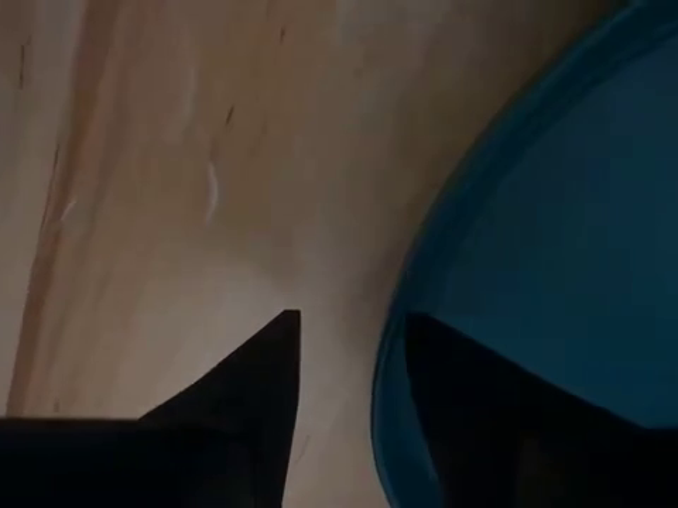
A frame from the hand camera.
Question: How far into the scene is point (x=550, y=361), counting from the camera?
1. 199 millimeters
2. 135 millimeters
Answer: 2. 135 millimeters

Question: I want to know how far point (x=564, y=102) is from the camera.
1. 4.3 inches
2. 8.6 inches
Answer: 1. 4.3 inches

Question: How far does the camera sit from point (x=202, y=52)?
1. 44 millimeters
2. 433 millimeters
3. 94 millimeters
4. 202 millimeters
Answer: 3. 94 millimeters

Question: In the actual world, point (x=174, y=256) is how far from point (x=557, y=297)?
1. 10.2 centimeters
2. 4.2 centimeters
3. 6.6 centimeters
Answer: 1. 10.2 centimeters

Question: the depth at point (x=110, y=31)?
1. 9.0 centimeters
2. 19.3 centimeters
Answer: 1. 9.0 centimeters

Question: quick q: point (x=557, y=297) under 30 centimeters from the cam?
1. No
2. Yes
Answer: 2. Yes

